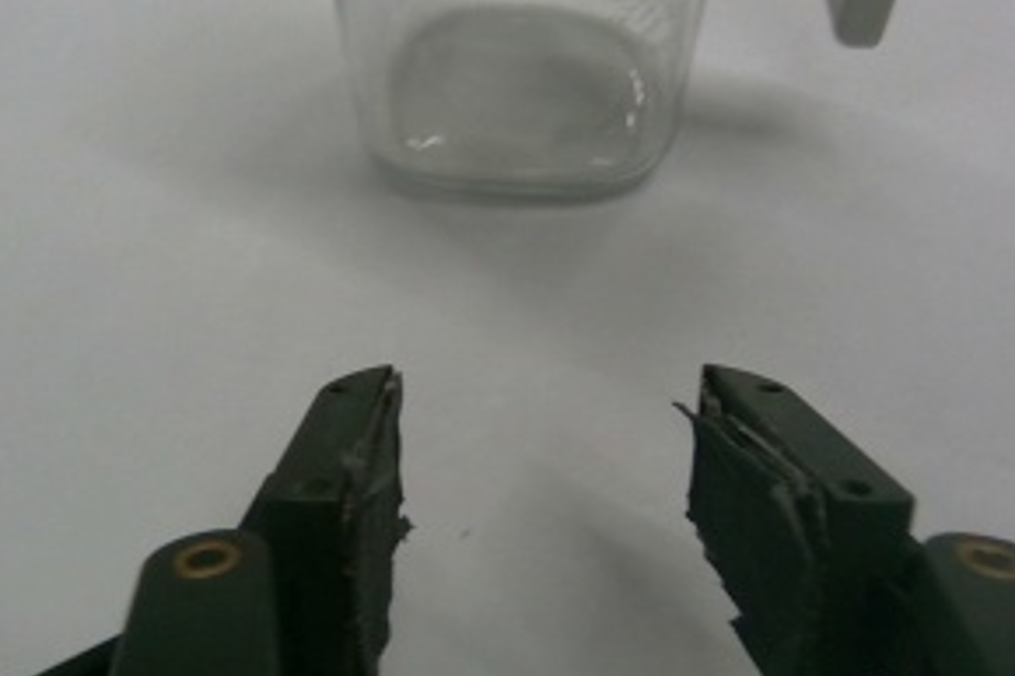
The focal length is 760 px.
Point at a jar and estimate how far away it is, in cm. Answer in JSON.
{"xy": [523, 82], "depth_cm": 19.4}
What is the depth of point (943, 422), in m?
0.14
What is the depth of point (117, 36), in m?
0.21
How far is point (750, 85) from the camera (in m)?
0.19
